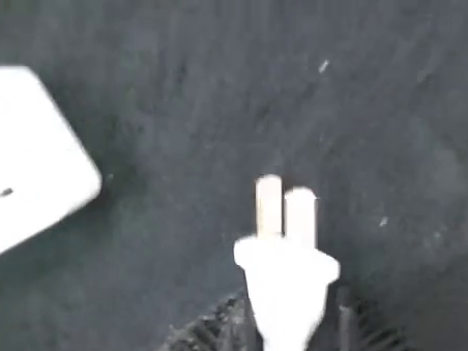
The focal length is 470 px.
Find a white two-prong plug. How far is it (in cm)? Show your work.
Pixel: (291, 274)
Opposite edges: (248, 296), (337, 276)
Apparent size = √((337 - 248)² + (296 - 276)²) = 91 px
True size ≈ 2.2 cm
Distance = focal length × true size / apparent size = 470 × 2.2 / 91 = 11.4 cm
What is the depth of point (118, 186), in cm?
10.9
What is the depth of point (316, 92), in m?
0.10
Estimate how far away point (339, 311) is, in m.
0.12
